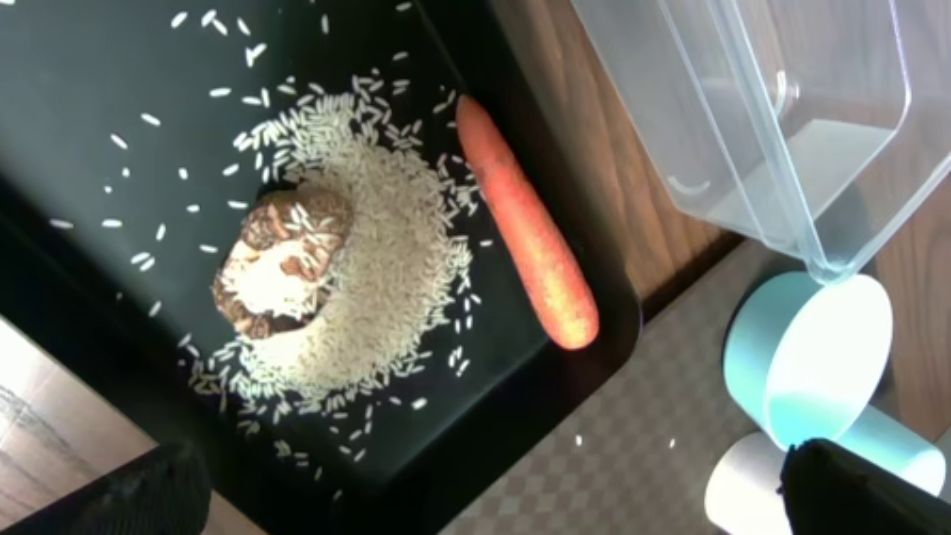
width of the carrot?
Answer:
0.9 in or so.
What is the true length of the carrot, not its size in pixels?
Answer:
About 5.2 in, I think.
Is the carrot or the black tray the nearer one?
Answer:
Should be the black tray.
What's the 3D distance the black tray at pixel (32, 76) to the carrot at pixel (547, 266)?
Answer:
I'd say 8.1 in.
